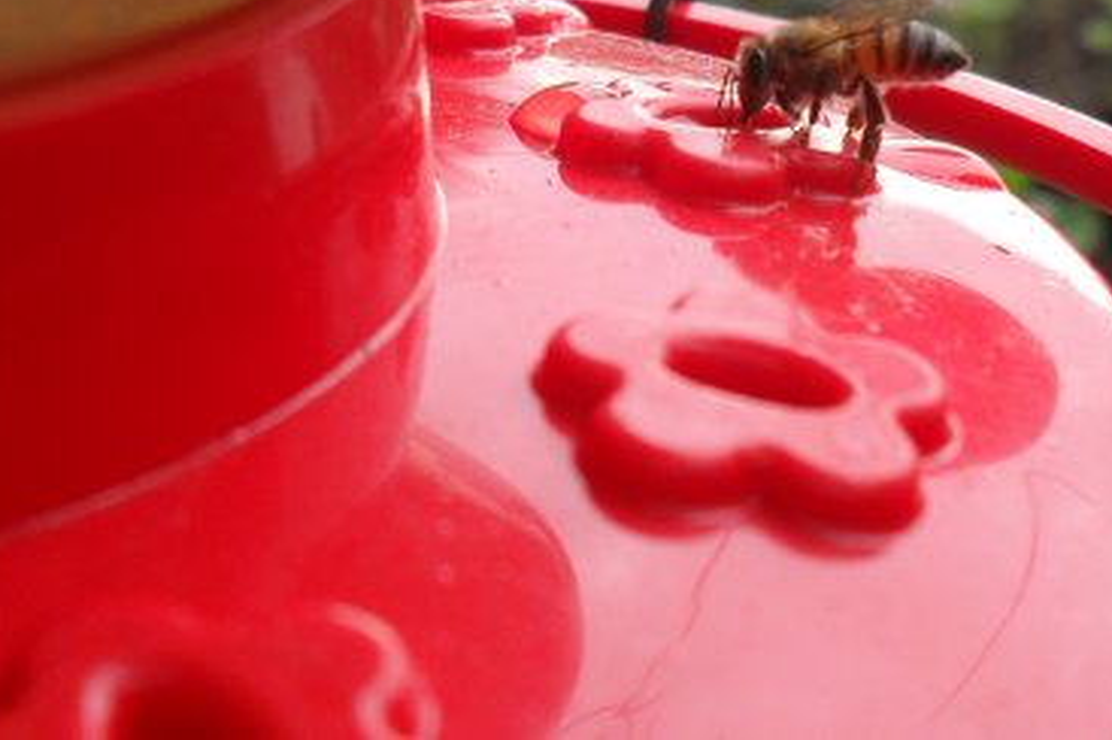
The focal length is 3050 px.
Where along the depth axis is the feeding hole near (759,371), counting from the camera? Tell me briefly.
Its depth is about 14.4 centimetres.
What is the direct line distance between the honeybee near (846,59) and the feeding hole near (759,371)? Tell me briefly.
Somewhere around 3.4 centimetres.
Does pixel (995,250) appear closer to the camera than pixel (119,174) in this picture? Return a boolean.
False
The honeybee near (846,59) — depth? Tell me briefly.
I'd estimate 17.4 centimetres.
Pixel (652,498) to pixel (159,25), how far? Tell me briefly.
My estimate is 3.0 centimetres.
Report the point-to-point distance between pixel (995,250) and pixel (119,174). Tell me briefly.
Straight line: 5.0 centimetres.
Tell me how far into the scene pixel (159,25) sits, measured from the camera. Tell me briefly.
Estimated at 13.4 centimetres.
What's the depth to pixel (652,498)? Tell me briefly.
About 13.6 centimetres.
